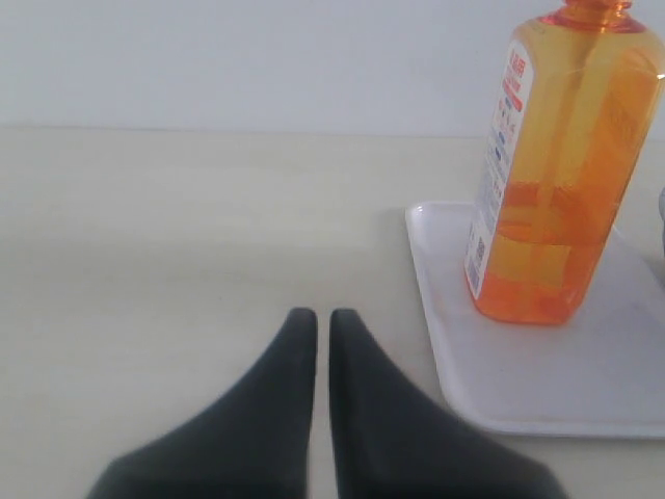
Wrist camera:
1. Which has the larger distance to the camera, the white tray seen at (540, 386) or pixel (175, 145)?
pixel (175, 145)
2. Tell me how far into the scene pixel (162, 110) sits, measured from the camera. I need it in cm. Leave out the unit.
62.8
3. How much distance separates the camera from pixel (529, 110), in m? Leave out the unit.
0.314
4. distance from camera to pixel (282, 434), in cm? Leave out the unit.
6.4
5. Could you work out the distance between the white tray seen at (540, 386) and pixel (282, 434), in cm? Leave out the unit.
32.0
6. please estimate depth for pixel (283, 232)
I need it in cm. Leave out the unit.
47.9
